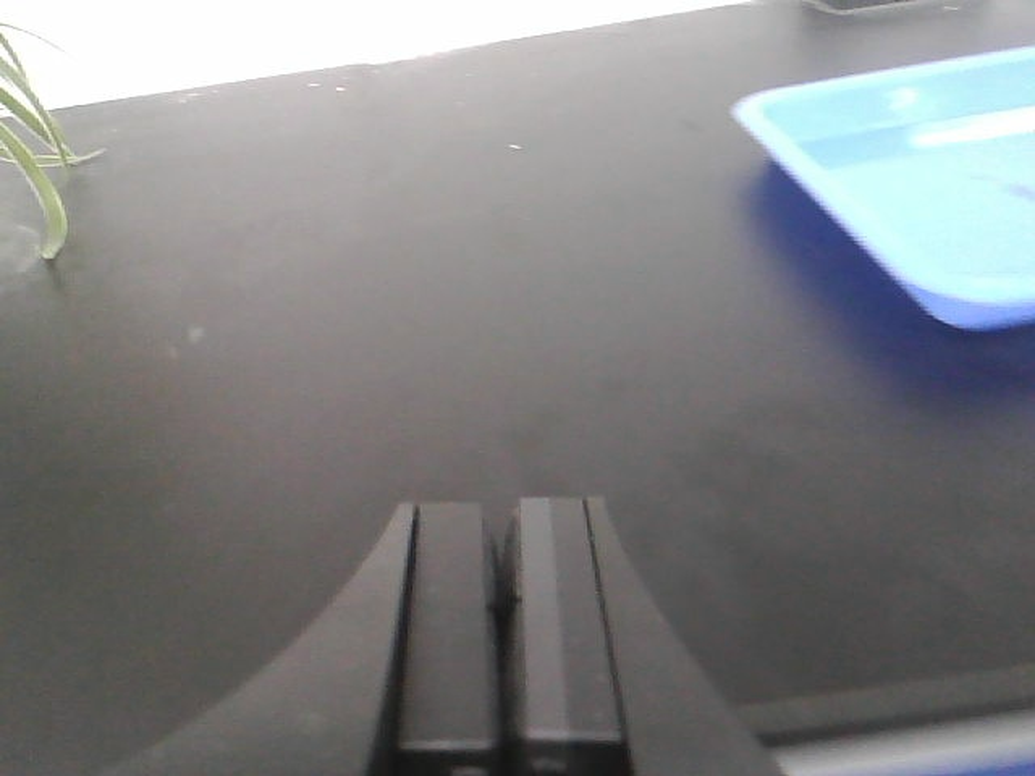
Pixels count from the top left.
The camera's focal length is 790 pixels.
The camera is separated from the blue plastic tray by 0.462 metres.
